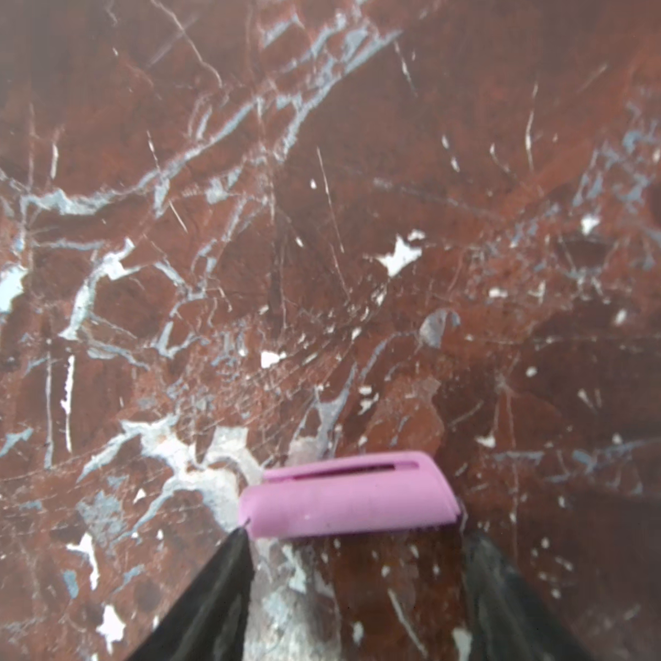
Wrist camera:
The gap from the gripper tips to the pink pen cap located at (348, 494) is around 0.4 inches.
